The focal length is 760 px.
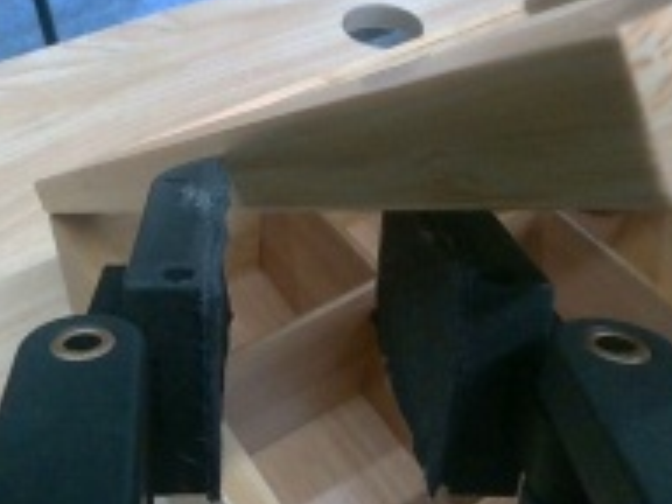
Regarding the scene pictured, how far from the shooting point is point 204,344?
0.251ft

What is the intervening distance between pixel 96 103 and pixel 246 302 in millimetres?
162

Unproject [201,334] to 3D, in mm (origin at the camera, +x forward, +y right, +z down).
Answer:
(76, -14, 8)

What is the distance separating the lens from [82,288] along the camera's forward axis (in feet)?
0.825

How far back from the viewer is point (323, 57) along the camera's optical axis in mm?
441

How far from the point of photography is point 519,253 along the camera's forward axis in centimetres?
8.4

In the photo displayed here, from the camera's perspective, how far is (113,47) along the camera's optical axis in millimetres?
431

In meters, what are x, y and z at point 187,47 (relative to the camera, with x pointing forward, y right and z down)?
(0.437, -0.089, -0.122)

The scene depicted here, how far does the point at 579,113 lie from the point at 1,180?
33.6 centimetres

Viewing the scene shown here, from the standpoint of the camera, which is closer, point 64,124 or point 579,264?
point 579,264

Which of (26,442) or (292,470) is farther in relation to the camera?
(292,470)

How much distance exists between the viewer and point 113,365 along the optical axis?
0.217ft

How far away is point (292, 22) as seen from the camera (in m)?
0.463

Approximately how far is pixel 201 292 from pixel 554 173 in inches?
1.35

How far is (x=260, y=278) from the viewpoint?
1.040ft

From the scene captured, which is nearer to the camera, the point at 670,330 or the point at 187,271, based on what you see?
the point at 187,271

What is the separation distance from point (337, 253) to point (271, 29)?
0.799 ft

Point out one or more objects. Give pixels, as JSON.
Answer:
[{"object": "lid", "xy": [614, 92]}]
